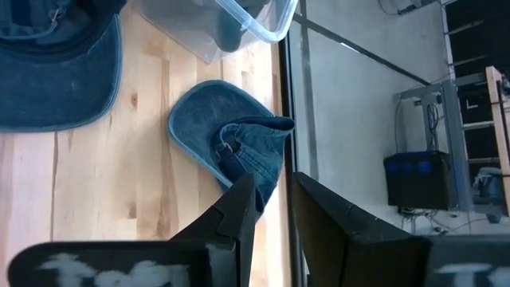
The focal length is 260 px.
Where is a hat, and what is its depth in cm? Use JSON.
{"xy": [227, 131], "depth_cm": 40.6}
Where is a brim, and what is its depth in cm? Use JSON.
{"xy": [57, 95], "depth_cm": 28.4}
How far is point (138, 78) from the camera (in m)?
0.35
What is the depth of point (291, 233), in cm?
49.2
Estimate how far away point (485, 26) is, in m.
3.47
